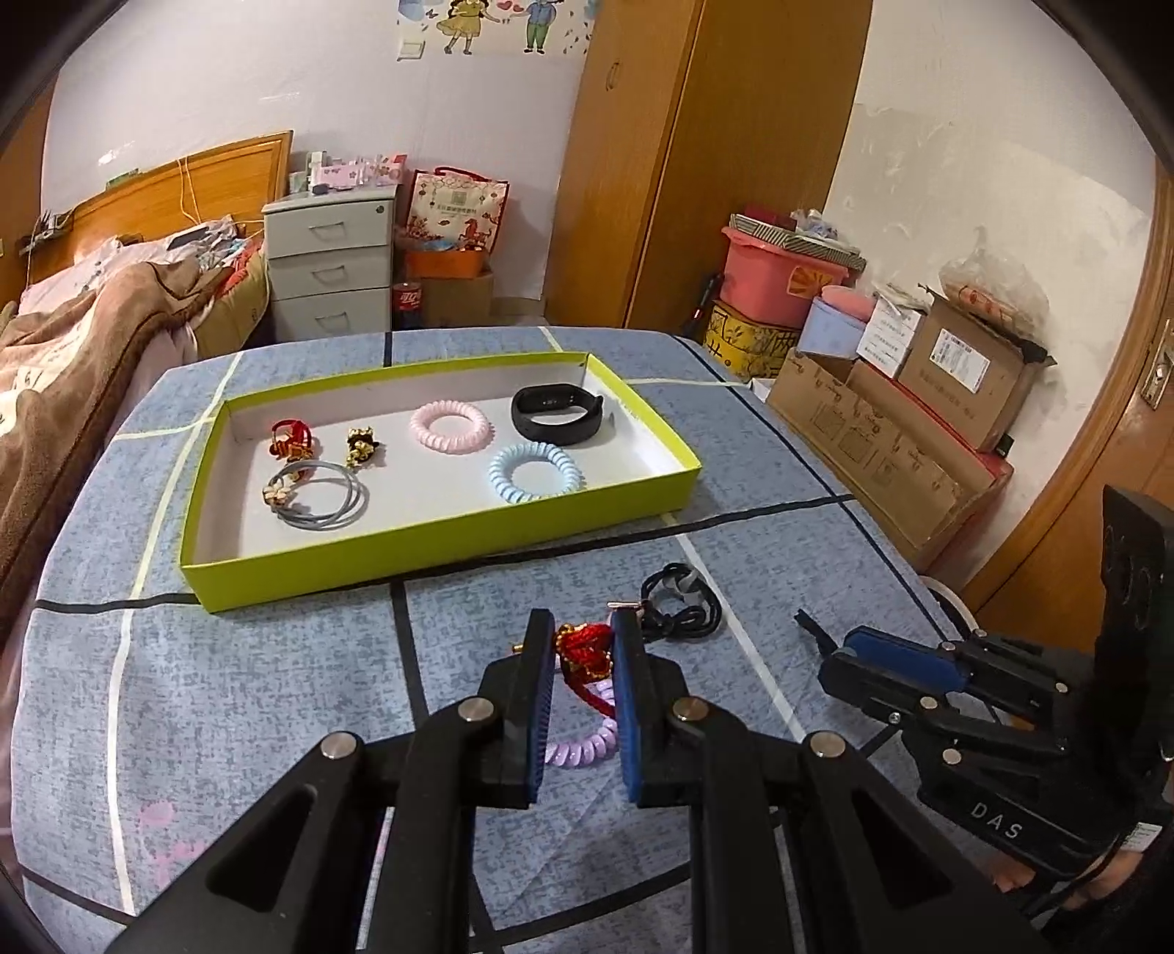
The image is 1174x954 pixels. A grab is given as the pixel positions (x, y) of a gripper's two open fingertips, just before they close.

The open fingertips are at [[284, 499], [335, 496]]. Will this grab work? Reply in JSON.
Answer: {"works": false, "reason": "too_narrow"}

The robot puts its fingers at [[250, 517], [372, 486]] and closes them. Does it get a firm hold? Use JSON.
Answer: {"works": true}

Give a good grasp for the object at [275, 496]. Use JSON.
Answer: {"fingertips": [[255, 500], [368, 495]]}

